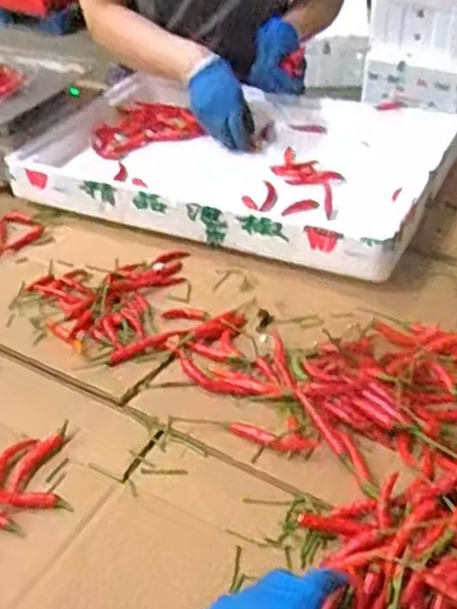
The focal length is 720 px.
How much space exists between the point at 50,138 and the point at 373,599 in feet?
2.488

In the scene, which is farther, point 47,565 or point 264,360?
point 264,360

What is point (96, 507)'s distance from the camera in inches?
23.43

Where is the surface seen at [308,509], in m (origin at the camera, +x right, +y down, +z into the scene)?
(0.064, 0.165, 0.577)

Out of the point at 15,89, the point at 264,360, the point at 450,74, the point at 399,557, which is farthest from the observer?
the point at 450,74

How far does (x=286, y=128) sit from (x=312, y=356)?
18.57 inches

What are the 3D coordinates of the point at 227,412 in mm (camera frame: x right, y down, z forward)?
(-1, 99, 660)

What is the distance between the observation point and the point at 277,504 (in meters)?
0.585

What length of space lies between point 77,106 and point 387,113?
44.6 centimetres

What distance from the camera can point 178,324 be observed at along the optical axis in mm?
755

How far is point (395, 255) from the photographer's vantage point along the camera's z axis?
31.16 inches

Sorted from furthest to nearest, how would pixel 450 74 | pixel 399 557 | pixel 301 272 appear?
pixel 450 74
pixel 301 272
pixel 399 557

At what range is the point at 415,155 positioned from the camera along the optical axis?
0.950 metres

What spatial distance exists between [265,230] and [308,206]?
99mm

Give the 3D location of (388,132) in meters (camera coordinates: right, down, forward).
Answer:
(0.215, -0.231, 0.996)

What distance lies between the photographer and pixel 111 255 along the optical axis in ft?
2.941

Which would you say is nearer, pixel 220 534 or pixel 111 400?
pixel 220 534

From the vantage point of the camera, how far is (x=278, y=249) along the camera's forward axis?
81.5cm

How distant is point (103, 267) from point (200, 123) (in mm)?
289

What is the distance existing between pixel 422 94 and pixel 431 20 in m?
0.221

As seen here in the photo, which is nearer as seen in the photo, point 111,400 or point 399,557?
point 399,557

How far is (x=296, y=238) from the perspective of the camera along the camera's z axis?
808mm

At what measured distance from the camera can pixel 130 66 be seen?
117.0cm
